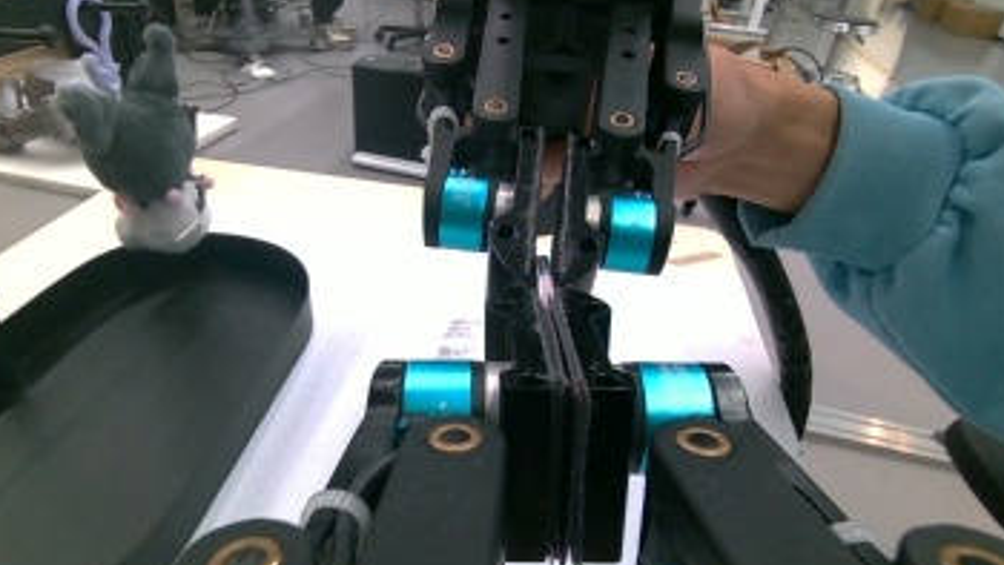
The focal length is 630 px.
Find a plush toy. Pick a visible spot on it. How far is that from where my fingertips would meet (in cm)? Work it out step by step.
Where the fingertips would meet: pixel (535, 350), depth ≈ 11.4 cm
Plush toy: pixel (133, 127), depth ≈ 34.9 cm
Ahead = object depth − fingertip depth = 34.9 − 11.4 = 23.5 cm
Right of the fingertips ≈ -20.7 cm
Down from the fingertips ≈ -11.0 cm
Distance = √(ahead² + right² + down²) = √(23.5² + (-20.7)² + (-11.0)²) = 33.2 cm
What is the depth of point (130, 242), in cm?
39.0
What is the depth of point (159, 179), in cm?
36.9
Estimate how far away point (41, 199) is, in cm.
182.6
